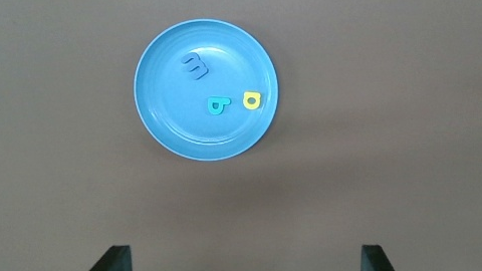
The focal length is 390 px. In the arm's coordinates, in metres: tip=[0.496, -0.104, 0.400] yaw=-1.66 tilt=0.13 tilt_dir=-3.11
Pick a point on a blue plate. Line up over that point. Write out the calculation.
Blue plate: pixel (205, 89)
Where the gripper would land: (260, 90)
Offset right in the picture ≈ -0.077 m
Offset up in the picture ≈ 0.002 m
Picture right, in the arm's axes = (cos(yaw), sin(yaw)) = (cos(-1.66), sin(-1.66)) = (-0.089, -0.996)
Picture up, in the arm's axes = (-sin(yaw), cos(yaw)) = (0.996, -0.089)
Move = offset right × picture right + offset up × picture up = -0.077 × (-0.089, -0.996) + 0.002 × (0.996, -0.089) = (0.009, 0.077) m
Target = tip + move = (0.496, -0.104) + (0.009, 0.077) = (0.505, -0.027) m
Distance to move = √(0.009² + 0.077²) = 0.078 m
Lined up before moving (within 0.02 m)? 0.078 ≥ 0.02, so no
